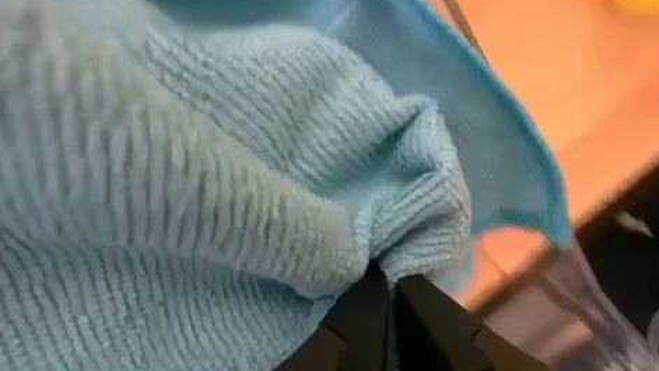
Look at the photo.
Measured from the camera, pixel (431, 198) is 10.5 centimeters away.
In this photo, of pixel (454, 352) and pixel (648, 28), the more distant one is pixel (648, 28).
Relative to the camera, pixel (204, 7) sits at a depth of 14.4 centimeters.
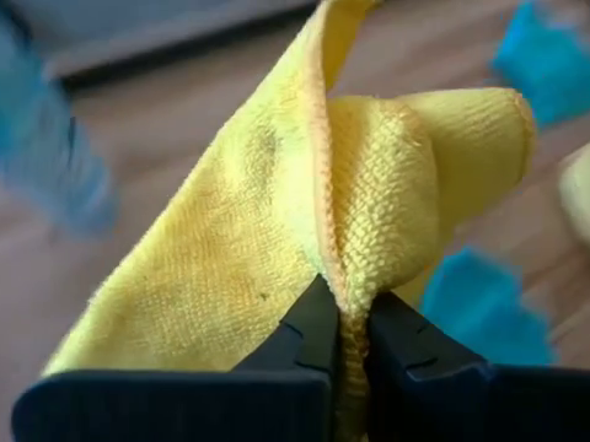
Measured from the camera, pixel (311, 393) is 3.4 centimeters away.
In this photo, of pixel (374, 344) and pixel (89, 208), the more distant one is pixel (89, 208).
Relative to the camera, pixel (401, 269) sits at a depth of 8.8 centimeters.
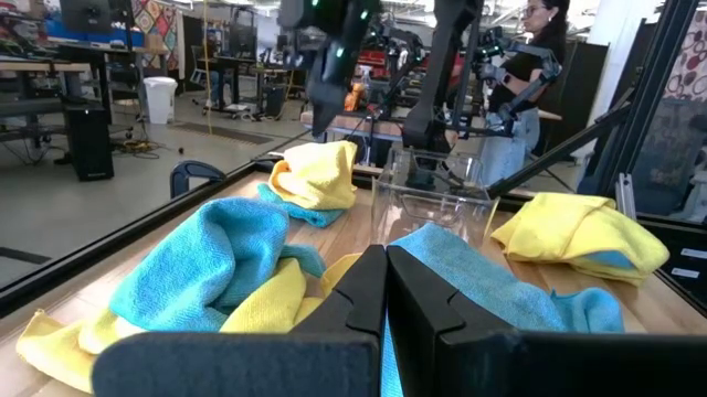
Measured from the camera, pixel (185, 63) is 480.5 centimeters away.
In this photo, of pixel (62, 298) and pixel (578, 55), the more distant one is pixel (578, 55).
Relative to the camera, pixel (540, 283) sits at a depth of 47.4 centimeters.
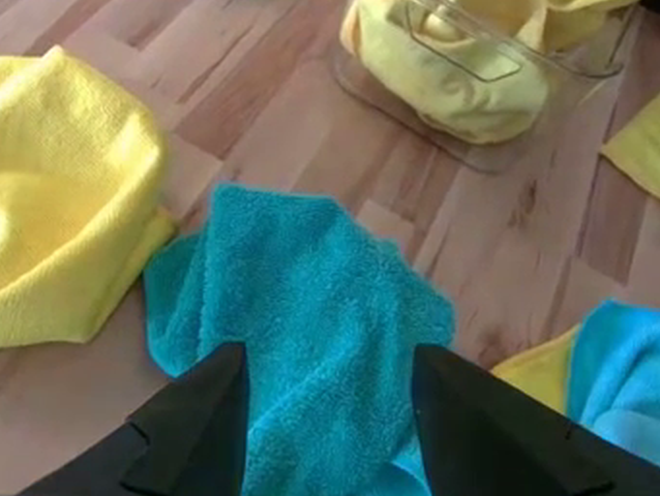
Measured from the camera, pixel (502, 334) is 38.3 centimeters away.
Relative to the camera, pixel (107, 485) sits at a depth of 5.8 centimeters.
